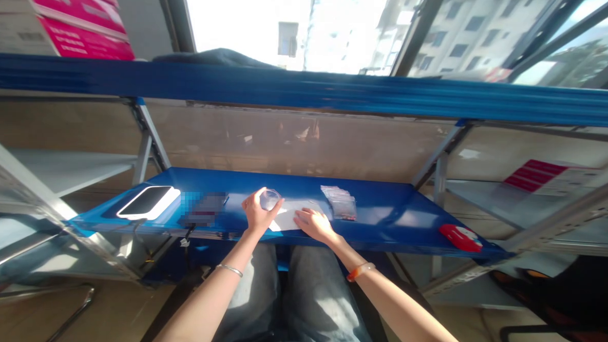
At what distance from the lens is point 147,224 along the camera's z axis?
38.4 centimetres

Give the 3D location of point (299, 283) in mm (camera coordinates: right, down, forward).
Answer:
(-11, 361, 383)

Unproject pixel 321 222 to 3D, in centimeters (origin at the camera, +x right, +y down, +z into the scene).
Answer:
(4.3, 17.2, 41.6)

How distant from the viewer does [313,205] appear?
1.771 ft

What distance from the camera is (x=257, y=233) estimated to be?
363 millimetres

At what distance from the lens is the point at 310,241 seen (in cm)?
44.8

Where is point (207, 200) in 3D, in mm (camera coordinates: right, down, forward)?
(-295, 118, 464)

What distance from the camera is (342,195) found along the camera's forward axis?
0.58 m

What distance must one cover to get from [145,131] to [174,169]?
0.773 feet

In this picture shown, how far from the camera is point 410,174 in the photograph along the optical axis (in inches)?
41.92

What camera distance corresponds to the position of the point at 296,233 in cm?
42.7

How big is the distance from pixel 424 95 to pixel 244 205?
0.42m

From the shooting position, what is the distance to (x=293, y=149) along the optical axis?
124.4 centimetres

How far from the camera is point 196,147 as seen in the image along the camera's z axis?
4.028ft
